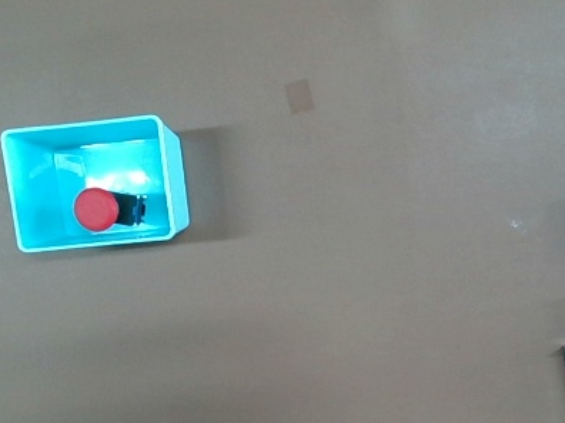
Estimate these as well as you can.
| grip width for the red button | 0.037 m |
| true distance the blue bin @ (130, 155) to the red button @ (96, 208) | 0.096 m |
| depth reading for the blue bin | 0.551 m |
